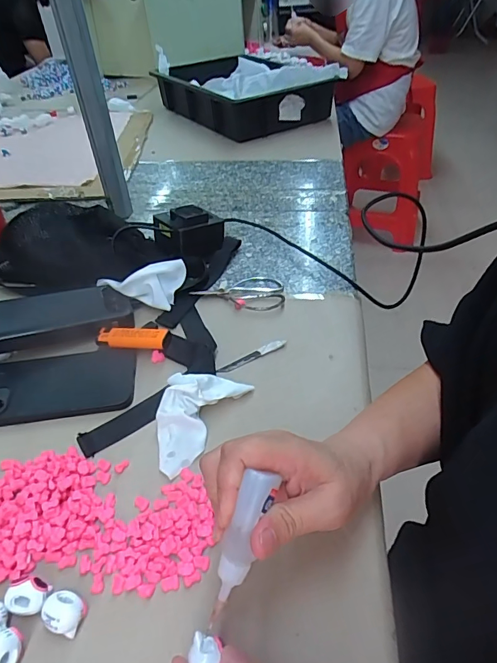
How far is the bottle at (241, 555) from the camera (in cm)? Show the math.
Edges: (264, 471), (210, 634)
Real size ≈ 9.8 cm
Size in pixels = √((264 - 210)² + (634 - 471)²) = 172 px
Focal length ≈ 430 px
Depth = focal length · real size / size in pixels = 430 · 9.8 / 172 = 24.5 cm
